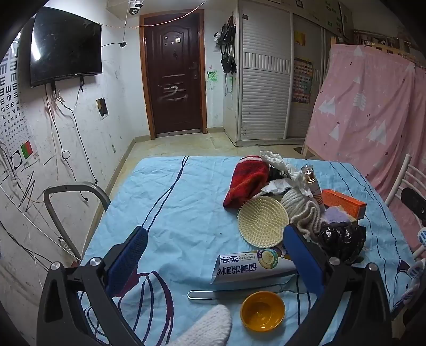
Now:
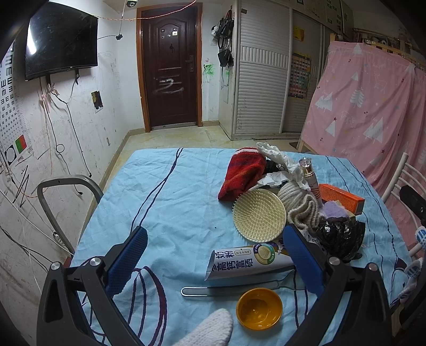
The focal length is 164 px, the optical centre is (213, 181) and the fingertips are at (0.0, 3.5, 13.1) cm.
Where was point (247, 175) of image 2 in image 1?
[251, 183]
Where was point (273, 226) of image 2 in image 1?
[276, 232]
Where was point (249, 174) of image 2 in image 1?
[253, 182]
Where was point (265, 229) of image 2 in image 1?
[268, 235]
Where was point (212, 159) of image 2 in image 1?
[217, 167]
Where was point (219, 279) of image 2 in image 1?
[224, 283]
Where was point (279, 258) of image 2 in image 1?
[282, 263]
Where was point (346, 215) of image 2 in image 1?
[347, 220]
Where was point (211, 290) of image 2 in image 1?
[216, 293]
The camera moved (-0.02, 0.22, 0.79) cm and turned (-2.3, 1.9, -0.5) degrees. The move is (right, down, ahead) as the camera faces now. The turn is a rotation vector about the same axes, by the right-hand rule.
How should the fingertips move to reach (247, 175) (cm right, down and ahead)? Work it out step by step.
Match in image 1: (251, 183)
Lens distortion: small
Without the rotation = (251, 183) rotated by (2.3, -1.9, 0.5) degrees = (245, 177)
Disparity in x = 245 - 247 = -2 px, too small to triangulate
Depth by eye: about 20.2 cm
Right of the camera = (x - centre x) * depth / focal length = (247 - 213) * 20.2 / 164 = 4.2 cm
Down from the camera = (y - centre y) * depth / focal length = (175 - 181) * 20.2 / 164 = -0.7 cm
From the fingertips = (right, down, depth) - fingertips = (4.2, -0.7, 20.2) - (0.0, 3.5, 13.1) = (4.2, -4.2, 7.1) cm
Between the fingers? no
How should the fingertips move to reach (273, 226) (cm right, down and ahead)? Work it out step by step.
Match in image 1: (276, 232)
Lens distortion: small
Without the rotation = (276, 232) rotated by (2.3, -1.9, 0.5) degrees = (269, 225)
Disparity in x = 269 - 273 = -4 px, too small to triangulate
Depth by eye: about 17.1 cm
Right of the camera: about 6.7 cm
Down from the camera: about 5.0 cm
From the fingertips = (right, down, depth) - fingertips = (6.7, 5.0, 17.1) - (0.0, 3.5, 13.1) = (6.7, 1.5, 4.0) cm
Between the fingers? no
